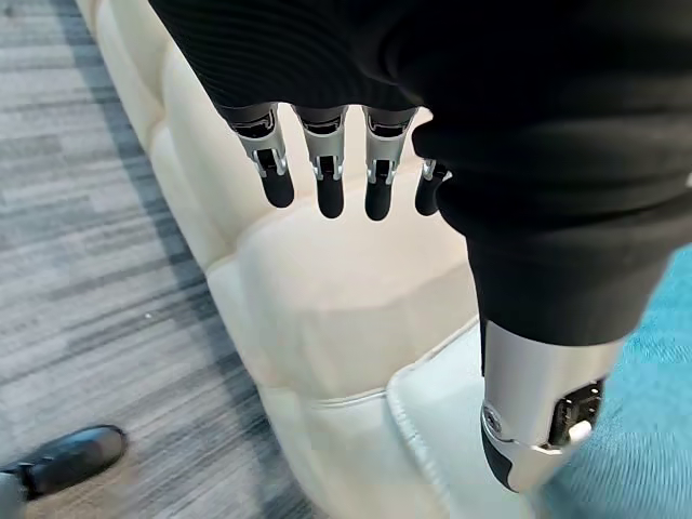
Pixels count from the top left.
Input: What depth does the camera see the point at x=57, y=464 at in metres? Digits only.
Output: 0.428
Input: What depth does the camera see the point at x=151, y=314 at in metres? Digits only.
Output: 0.552
Input: What depth does the camera see the point at x=256, y=125 at in metres? Digits only.
Output: 0.125
Input: What depth does the camera see the point at x=89, y=267 at in metres? Digits only.
Output: 0.526
Input: What depth does the camera see the point at x=107, y=261 at in metres? Digits only.
Output: 0.540
Input: What depth does the camera see the point at x=355, y=452 at in metres? Digits only.
Output: 0.317
